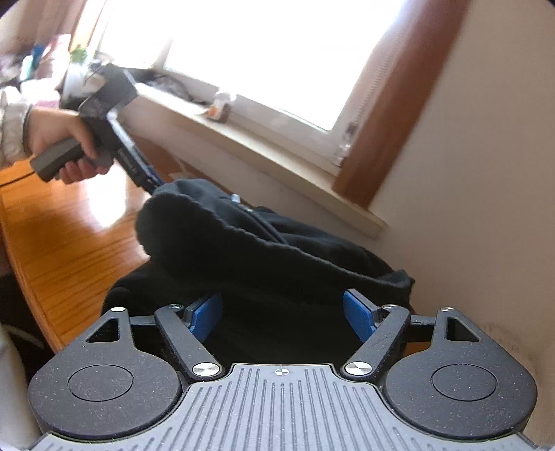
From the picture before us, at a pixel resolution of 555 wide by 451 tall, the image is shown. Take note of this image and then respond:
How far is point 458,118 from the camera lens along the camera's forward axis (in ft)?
1.04

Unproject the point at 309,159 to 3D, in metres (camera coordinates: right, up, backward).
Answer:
(0.055, 0.156, -0.511)

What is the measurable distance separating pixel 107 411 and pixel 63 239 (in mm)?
296

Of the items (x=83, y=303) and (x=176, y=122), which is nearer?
(x=83, y=303)

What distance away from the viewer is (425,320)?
0.258 feet

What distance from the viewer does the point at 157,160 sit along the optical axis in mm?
481

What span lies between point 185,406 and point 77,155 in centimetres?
33.1

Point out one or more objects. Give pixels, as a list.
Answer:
- windowsill (259,141)
- garment (277,260)

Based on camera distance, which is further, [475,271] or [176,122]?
[176,122]

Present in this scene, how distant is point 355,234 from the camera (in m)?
0.44

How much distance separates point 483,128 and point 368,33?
1.009 feet

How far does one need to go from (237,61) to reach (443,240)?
61.5 cm

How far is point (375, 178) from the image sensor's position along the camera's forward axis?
0.41 m

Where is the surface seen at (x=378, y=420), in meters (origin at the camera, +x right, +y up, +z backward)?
(0.019, -0.037, -0.039)

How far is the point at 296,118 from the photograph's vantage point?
503 millimetres

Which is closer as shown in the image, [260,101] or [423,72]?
[423,72]

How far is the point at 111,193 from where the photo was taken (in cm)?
32.9

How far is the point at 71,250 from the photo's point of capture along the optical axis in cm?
22.1
